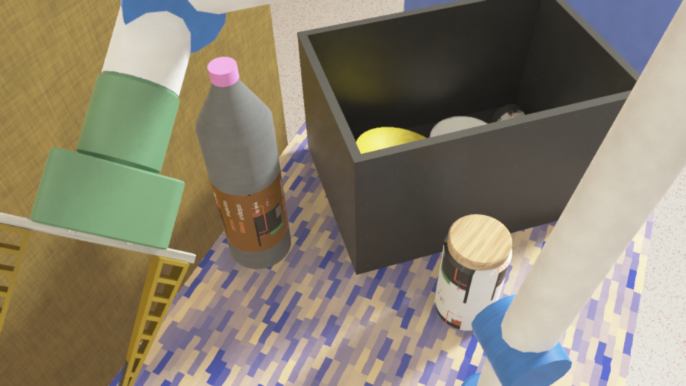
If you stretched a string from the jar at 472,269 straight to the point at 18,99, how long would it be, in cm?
57.5 cm
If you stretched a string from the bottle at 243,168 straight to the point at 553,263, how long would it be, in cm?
36.5 cm
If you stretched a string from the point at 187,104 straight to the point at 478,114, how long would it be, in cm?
50.3 cm
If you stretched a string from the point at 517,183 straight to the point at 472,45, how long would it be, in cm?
25.5 cm
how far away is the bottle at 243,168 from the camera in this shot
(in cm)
68.7 cm
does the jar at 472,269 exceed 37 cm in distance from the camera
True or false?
True
